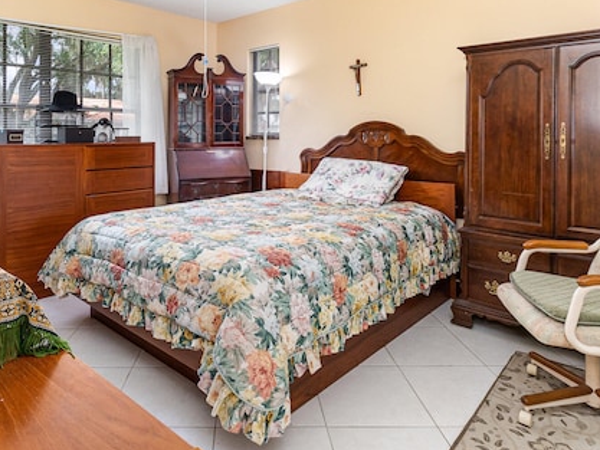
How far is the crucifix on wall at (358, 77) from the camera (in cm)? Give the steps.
Opposite edges: (363, 61), (356, 95)
Actual size ≈ 33.2 cm
Size in the image = √((363 − 356)² + (95 − 61)²) = 35 px
Focal length ≈ 420 px
Depth = focal length × actual size / size in the image = 420 × 33.2 / 35 = 398.4 cm
